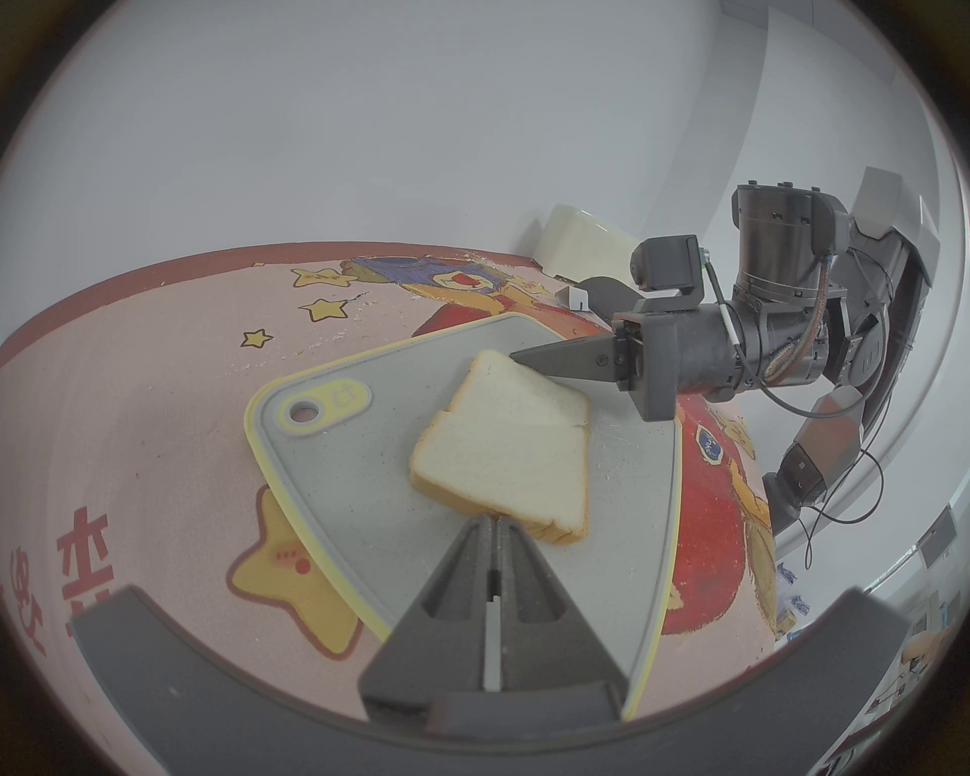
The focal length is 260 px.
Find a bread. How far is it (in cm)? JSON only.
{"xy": [506, 453], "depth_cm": 10.6}
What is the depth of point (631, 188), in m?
0.807
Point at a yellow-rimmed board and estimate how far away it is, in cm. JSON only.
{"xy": [344, 474], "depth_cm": 9.2}
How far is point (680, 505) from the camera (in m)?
0.131
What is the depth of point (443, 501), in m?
0.092
